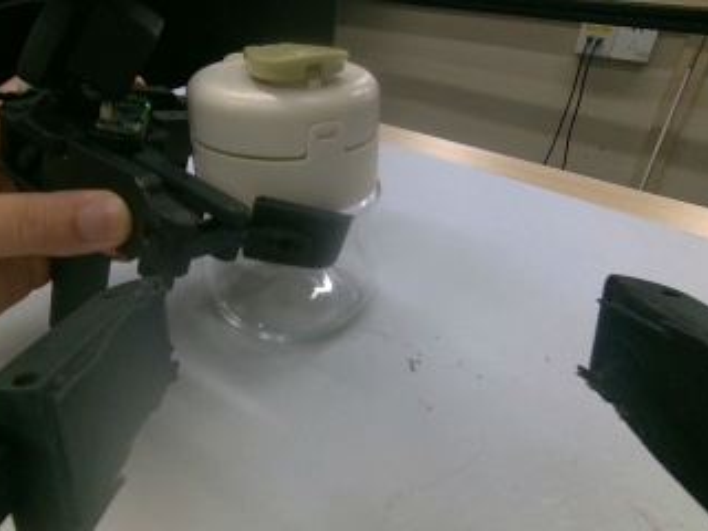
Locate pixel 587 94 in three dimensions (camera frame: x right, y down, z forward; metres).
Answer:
(0.616, -0.454, 1.286)

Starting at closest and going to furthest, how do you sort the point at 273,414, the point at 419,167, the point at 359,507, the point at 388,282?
the point at 359,507
the point at 273,414
the point at 388,282
the point at 419,167

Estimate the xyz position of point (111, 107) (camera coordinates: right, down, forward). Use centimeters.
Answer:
(-8.3, -5.4, 16.2)

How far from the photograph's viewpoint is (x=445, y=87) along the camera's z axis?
145.8 centimetres

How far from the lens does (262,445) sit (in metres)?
0.184

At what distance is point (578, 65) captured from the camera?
126.1cm

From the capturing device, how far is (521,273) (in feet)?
0.930

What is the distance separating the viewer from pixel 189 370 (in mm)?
214

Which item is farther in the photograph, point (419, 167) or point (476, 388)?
point (419, 167)

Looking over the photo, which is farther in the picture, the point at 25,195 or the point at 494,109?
the point at 494,109

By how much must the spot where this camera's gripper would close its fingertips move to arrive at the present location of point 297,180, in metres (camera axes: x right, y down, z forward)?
(-0.025, -0.037, 0.061)

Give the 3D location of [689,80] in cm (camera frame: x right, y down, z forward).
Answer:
(80.5, -44.4, 117.5)

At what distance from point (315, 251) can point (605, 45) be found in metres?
1.328

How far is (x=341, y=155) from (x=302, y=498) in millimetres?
123

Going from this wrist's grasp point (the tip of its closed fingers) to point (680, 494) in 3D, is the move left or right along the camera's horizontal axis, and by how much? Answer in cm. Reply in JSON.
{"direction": "right", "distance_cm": 11.1}

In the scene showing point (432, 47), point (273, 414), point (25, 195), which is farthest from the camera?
point (432, 47)

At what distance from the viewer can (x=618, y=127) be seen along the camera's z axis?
1.293 m

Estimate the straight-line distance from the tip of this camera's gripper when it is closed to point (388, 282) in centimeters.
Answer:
15.9

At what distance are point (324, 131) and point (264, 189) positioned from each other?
0.097 ft

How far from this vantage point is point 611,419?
0.200 meters

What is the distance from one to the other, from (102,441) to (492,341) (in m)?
0.197

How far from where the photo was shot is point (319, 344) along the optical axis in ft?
0.755

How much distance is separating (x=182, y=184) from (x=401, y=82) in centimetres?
148.3

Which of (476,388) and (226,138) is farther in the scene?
(476,388)

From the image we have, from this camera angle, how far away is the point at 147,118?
0.175m

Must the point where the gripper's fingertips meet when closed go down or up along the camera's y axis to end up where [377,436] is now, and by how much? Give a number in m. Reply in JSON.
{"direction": "down", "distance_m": 0.061}

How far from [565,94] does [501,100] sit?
0.171 m
